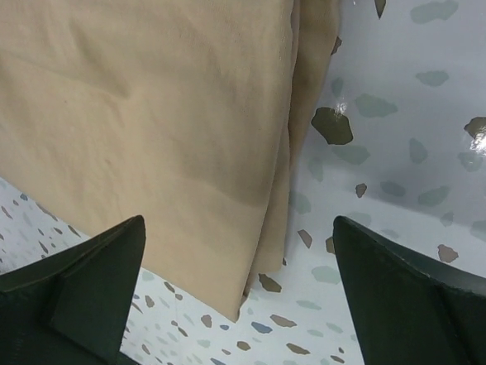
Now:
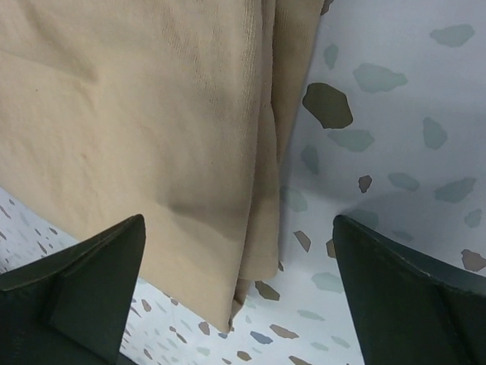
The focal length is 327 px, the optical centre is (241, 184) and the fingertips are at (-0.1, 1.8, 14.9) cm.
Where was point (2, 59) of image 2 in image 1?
[35, 72]
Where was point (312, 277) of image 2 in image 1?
[312, 270]
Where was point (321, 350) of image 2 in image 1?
[317, 336]
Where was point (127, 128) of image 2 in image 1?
[160, 140]
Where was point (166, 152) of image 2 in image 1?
[194, 161]
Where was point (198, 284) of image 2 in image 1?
[213, 276]
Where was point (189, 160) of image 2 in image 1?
[215, 168]
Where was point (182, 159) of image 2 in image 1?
[208, 167]
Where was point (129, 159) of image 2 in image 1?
[158, 166]
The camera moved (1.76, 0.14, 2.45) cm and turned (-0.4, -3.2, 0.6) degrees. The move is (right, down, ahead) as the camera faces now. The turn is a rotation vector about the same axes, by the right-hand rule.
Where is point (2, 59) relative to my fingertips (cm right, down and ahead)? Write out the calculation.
Match in image 1: (35, 72)
Lens distortion: small
With the camera's turn undone = (35, 72) rotated by (0.4, 3.2, -0.6) degrees = (58, 75)
Parallax in x = 58 - 2 = 56 px
Pixels from centre = 58 - 241 = -183 px
Depth = (focal length * move right - pixels from centre * move ahead) / parallax = (327 * 1.76 - (-183) * 2.45) / 56 = (575.52 - (-448.35)) / 56 = 1023.87 / 56 = 18.3 cm
Right of the camera ≈ -13.6 cm
Down from the camera ≈ -7.1 cm
Offset = (right, down, depth) - fingertips = (-13.6, -7.1, 18.3) - (-0.1, 1.8, 14.9) = (-13.5, -8.9, 3.4) cm
Between the fingers? no
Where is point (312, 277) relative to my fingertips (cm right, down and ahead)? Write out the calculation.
Match in image 1: (312, 270)
Lens distortion: small
With the camera's turn undone = (312, 270) rotated by (0.4, 3.2, -0.6) degrees = (332, 268)
Parallax in x = 332 - 312 = 20 px
Pixels from centre = 332 - 241 = 91 px
Depth = (focal length * move right - pixels from centre * move ahead) / parallax = (327 * 1.76 - 91 * 2.45) / 20 = (575.52 - 222.95) / 20 = 352.57 / 20 = 17.6 cm
Right of the camera = (x - centre x) * depth / focal length = (312 - 241) * 17.6 / 327 = 3.8 cm
Down from the camera = (y - centre y) * depth / focal length = (277 - 184) * 17.6 / 327 = 5.0 cm
Offset = (right, down, depth) - fingertips = (3.8, 5.0, 17.6) - (-0.1, 1.8, 14.9) = (3.9, 3.2, 2.7) cm
Between the fingers? no
